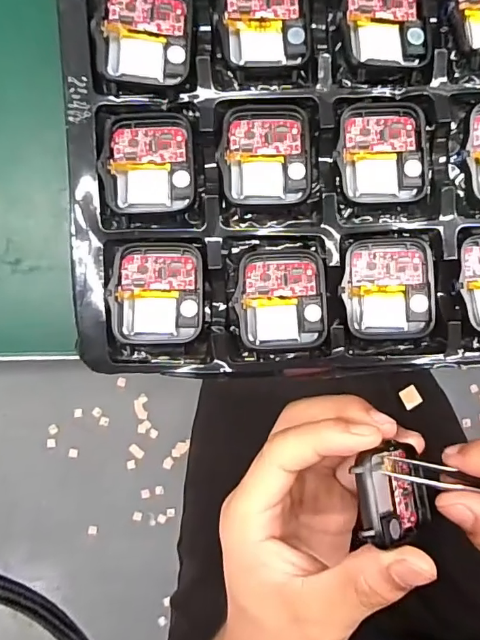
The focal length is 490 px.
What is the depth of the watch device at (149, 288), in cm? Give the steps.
Edges: (154, 246), (154, 343)
Real size ~ 4.1 cm
Size in the image = 343 - 246 = 97 px
Depth = focal length * real size / size in the image = 490 * 4.1 / 97 = 20.7 cm
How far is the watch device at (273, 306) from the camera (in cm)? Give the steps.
Edges: (278, 253), (278, 348)
Real size ~ 4.0 cm
Size in the image = 348 - 253 = 95 px
Depth = focal length * real size / size in the image = 490 * 4.0 / 95 = 20.6 cm
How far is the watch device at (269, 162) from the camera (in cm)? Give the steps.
Edges: (264, 107), (264, 204)
Real size ~ 4.1 cm
Size in the image = 204 - 107 = 97 px
Depth = focal length * real size / size in the image = 490 * 4.1 / 97 = 20.7 cm
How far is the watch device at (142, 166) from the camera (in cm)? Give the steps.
Edges: (149, 119), (149, 213)
Real size ~ 4.0 cm
Size in the image = 213 - 119 = 94 px
Depth = focal length * real size / size in the image = 490 * 4.0 / 94 = 20.9 cm
